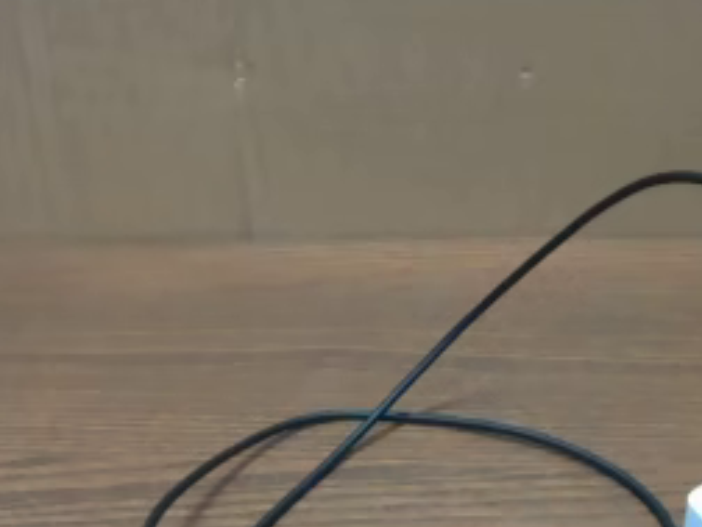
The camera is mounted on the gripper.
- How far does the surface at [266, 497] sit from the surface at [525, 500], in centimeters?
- 11.1 centimeters
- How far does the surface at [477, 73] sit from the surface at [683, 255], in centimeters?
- 17.9 centimeters
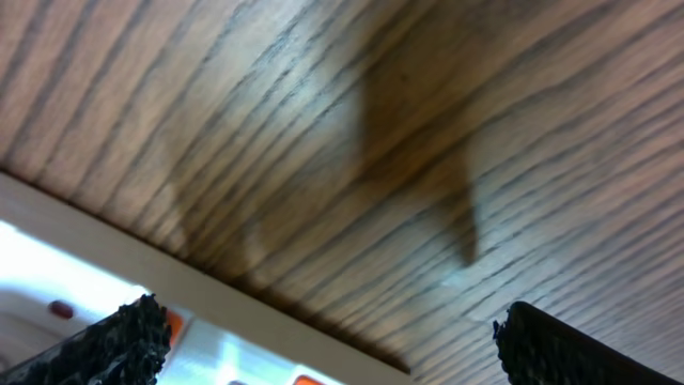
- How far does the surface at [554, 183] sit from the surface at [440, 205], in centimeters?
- 3.3 centimeters
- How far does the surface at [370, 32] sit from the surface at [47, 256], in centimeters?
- 10.9 centimeters
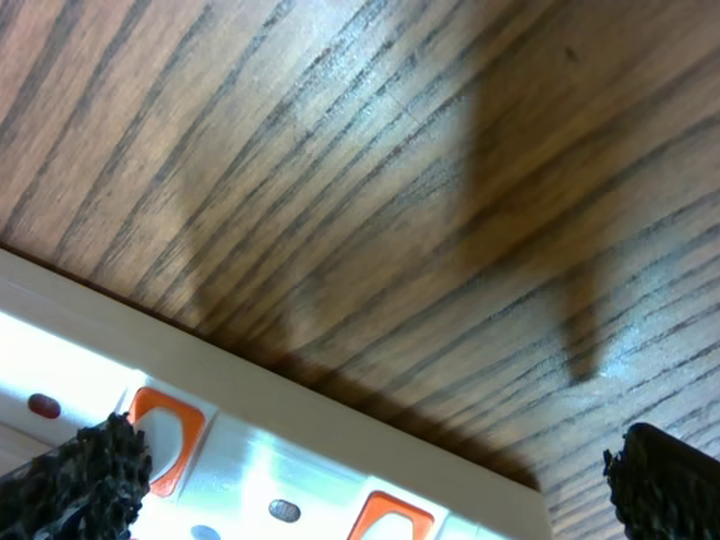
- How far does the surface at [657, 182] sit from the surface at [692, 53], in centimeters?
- 2.2 centimeters
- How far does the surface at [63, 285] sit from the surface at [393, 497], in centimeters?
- 8.9 centimeters
